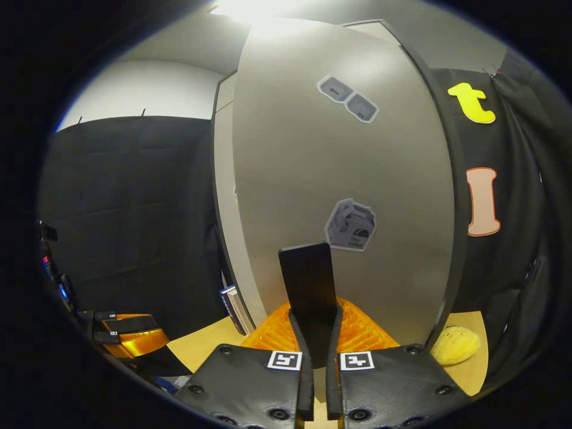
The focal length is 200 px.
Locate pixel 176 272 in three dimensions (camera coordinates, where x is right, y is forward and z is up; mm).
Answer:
(-723, 1026, -402)

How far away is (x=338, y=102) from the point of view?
0.429 ft

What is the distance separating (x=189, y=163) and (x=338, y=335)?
60.00 inches

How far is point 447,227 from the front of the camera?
0.162m

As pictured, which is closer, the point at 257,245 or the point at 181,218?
the point at 257,245

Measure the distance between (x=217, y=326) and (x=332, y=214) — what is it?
3.359ft

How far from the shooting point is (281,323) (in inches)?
3.87

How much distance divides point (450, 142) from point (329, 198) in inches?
7.07

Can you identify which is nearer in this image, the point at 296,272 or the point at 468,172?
the point at 296,272

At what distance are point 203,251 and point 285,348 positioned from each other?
1311mm

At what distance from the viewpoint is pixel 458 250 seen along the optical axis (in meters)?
0.159

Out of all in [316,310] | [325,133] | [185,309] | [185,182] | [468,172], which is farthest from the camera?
[185,182]

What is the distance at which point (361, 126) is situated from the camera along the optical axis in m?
0.134

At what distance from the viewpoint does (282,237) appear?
0.139 metres

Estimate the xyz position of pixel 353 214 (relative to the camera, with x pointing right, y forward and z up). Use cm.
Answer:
(5.2, 14.1, 0.0)

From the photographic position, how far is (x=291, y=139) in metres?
0.135

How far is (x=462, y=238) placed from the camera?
0.506ft

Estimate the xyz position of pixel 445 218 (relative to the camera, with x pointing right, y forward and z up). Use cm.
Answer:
(17.8, 16.0, -0.4)

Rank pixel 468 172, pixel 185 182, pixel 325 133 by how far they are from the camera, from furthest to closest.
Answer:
pixel 185 182, pixel 468 172, pixel 325 133

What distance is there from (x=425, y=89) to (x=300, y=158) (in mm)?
210

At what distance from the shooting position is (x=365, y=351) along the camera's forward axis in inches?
2.28

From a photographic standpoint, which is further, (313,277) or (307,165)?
(307,165)

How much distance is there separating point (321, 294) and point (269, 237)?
0.058 m
